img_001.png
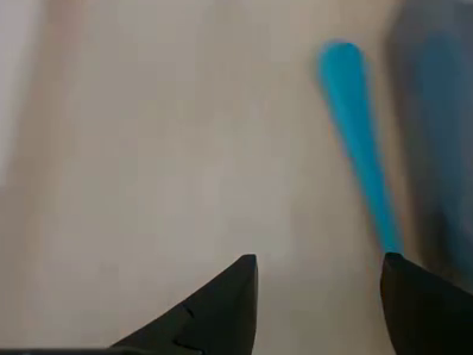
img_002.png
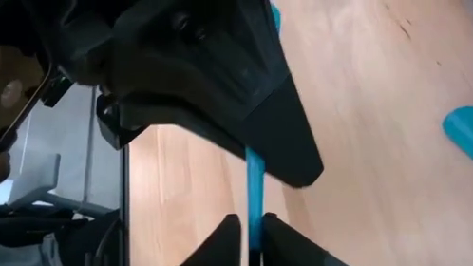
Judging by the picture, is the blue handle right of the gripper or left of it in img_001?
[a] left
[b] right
b
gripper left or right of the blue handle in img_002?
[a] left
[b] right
a
